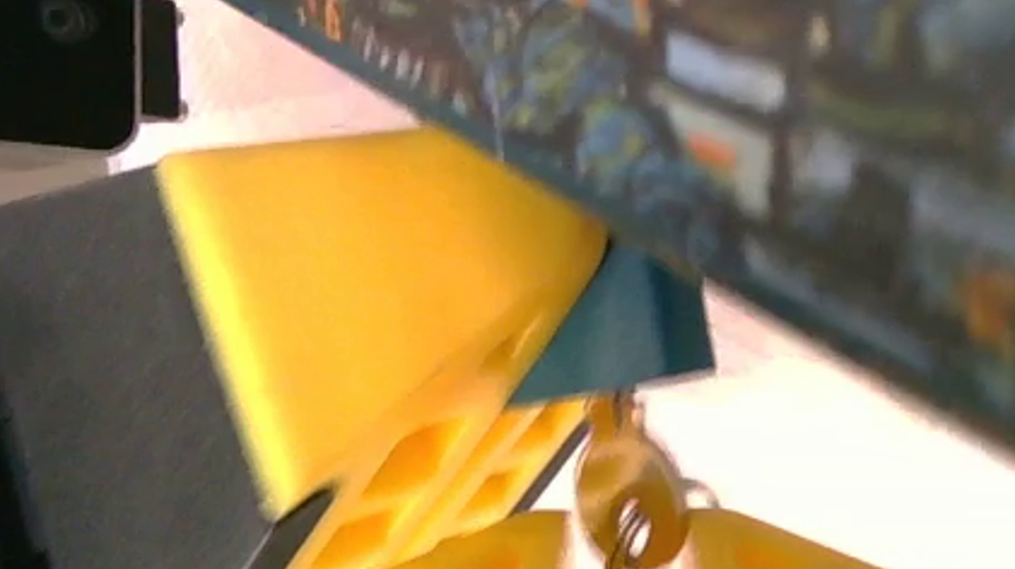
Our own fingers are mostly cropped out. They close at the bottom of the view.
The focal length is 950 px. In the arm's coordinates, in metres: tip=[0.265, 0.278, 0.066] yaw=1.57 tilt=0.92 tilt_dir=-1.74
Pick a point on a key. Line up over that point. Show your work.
Key: at (625, 471)
Going straight down, the gripper lands at: (623, 560)
Error right in the picture ≈ -0.002 m
Error up in the picture ≈ 0.009 m
Picture right, in the arm's axes = (cos(yaw), sin(yaw)) = (cos(1.57), sin(1.57)) = (0.001, 1.000)
Picture up, in the arm's axes = (-sin(yaw), cos(yaw)) = (-1.000, 0.001)
Move = error right × picture right + error up × picture up = -0.002 × (0.001, 1.000) + 0.009 × (-1.000, 0.001) = (-0.009, -0.002) m
Goal = tip + move = (0.265, 0.278) + (-0.009, -0.002) = (0.256, 0.276) m
Distance to move = √((-0.009)² + (-0.002)²) = 0.009 m
Lined up to begin with (within 0.02 m)? 0.009 < 0.02, so yes
